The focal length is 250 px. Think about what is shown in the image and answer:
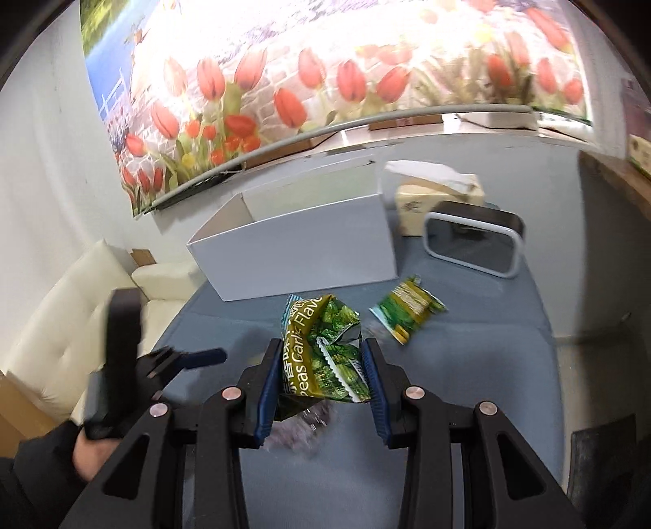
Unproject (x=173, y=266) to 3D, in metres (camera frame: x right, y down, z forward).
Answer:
(-0.638, -0.064, 0.956)

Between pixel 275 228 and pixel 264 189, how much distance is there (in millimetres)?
226

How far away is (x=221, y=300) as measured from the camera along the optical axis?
40.6 centimetres

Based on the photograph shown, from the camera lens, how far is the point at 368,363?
9.8 cm

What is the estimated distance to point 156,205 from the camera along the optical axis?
68.6cm

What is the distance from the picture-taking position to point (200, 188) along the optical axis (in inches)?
26.61

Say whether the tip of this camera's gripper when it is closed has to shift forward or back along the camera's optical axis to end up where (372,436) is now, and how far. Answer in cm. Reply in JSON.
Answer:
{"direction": "forward", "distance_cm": 4.9}

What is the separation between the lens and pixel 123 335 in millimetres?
117

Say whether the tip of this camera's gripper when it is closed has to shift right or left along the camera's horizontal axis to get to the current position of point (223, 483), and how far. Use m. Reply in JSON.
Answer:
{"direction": "left", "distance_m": 0.023}

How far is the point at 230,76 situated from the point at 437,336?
2.095 feet

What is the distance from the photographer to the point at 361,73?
0.364 metres

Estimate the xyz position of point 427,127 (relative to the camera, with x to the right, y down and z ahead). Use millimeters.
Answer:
(262, -379, 491)

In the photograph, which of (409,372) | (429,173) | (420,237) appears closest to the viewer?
(409,372)

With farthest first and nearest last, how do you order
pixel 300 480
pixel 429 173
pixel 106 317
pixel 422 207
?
pixel 422 207 > pixel 429 173 > pixel 300 480 > pixel 106 317

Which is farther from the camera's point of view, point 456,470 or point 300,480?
point 300,480

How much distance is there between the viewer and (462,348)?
211 mm

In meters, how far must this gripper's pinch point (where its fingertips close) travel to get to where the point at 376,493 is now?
0.135

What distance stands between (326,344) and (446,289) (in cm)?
22.4

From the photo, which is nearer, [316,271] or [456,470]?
[456,470]

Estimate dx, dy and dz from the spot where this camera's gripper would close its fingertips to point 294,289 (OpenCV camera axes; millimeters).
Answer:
(-38, -25, 227)

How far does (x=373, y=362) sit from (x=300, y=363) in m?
0.030

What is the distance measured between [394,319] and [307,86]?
0.480 meters

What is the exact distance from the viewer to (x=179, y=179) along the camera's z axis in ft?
2.034

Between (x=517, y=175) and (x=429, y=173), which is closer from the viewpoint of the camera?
(x=429, y=173)

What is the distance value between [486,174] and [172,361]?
62.1 cm

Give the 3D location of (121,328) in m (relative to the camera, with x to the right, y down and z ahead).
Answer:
(-0.123, 0.029, 0.116)

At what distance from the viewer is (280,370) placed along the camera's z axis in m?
0.099
